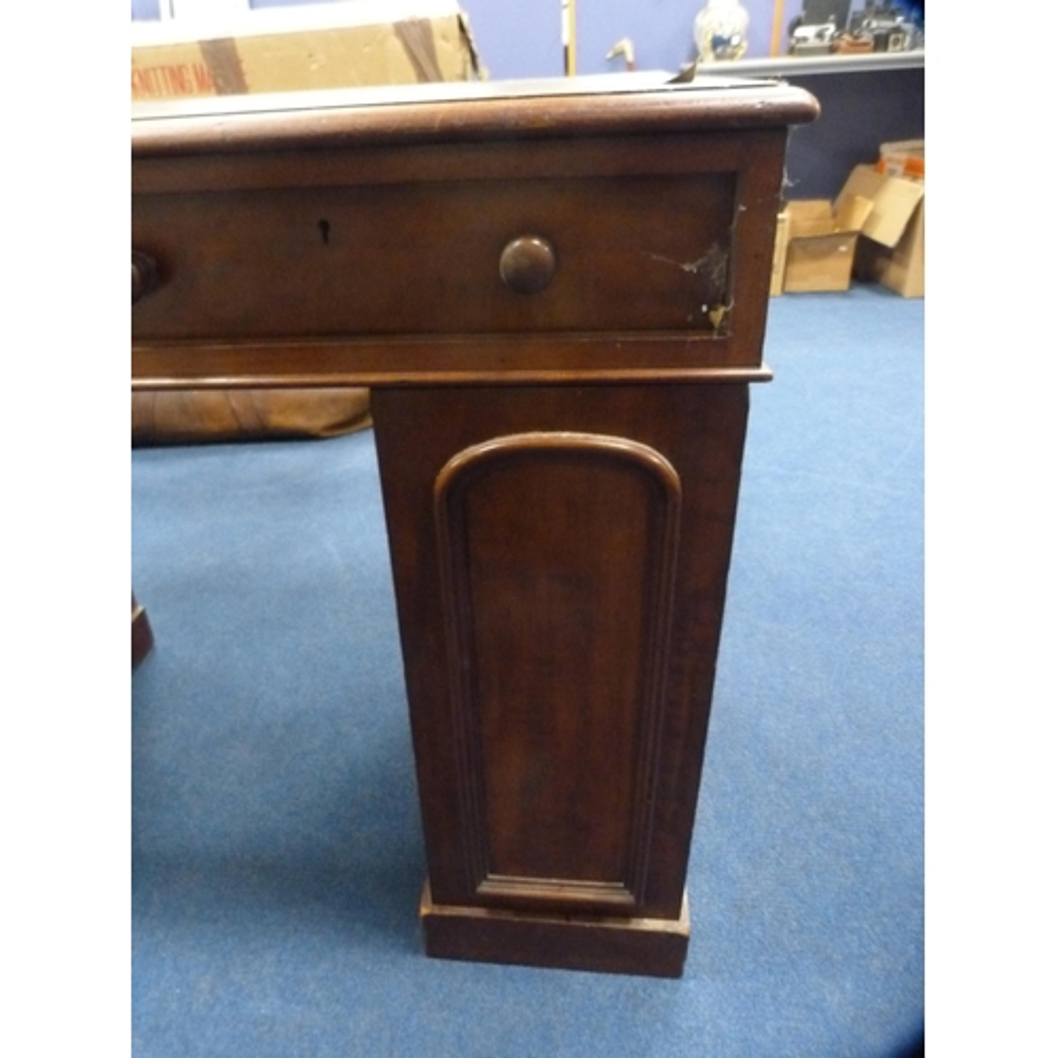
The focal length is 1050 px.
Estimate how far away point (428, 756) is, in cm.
110.2
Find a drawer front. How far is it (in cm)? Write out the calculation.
Location: (441, 257)
Edges: (136, 248), (728, 248)
Size in pixels = 728 - 136 = 592 px
Real size ≈ 47.8 cm
Depth = focal length · real size / size in pixels = 1050 · 47.8 / 592 = 84.8 cm
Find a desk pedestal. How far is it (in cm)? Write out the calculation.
Location: (559, 654)
Edges: (559, 388), (559, 963)
Size in pixels = 963 - 388 = 575 px
Real size ≈ 55.8 cm
Depth = focal length · real size / size in pixels = 1050 · 55.8 / 575 = 101.9 cm
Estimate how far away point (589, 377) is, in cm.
87.5
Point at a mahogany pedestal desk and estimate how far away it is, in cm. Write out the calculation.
Location: (506, 436)
Edges: (417, 87), (640, 970)
Size in pixels = √((640 - 417)² + (970 - 87)²) = 911 px
Real size ≈ 77.4 cm
Depth = focal length · real size / size in pixels = 1050 · 77.4 / 911 = 89.2 cm
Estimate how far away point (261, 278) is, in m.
0.87
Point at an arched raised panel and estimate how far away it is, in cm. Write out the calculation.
Location: (557, 661)
Edges: (557, 432), (557, 906)
Size in pixels = 906 - 432 = 474 px
Real size ≈ 46.3 cm
Depth = focal length · real size / size in pixels = 1050 · 46.3 / 474 = 102.6 cm
